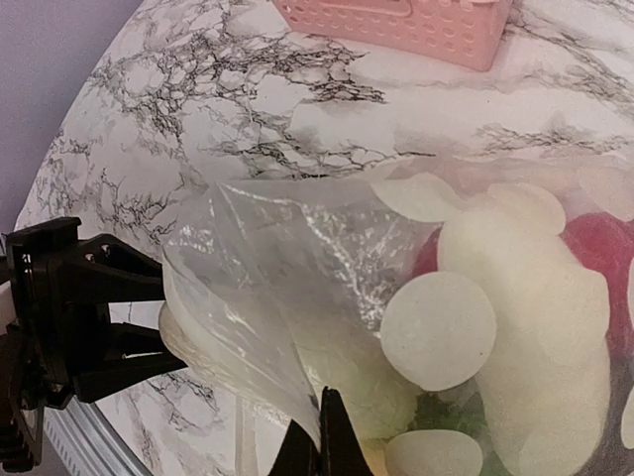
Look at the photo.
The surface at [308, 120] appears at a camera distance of 267 mm.
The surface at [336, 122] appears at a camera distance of 256 mm.
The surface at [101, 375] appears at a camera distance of 142 mm.
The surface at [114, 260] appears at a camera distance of 170 mm.
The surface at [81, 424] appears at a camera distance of 289 mm.
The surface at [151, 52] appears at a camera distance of 407 mm.
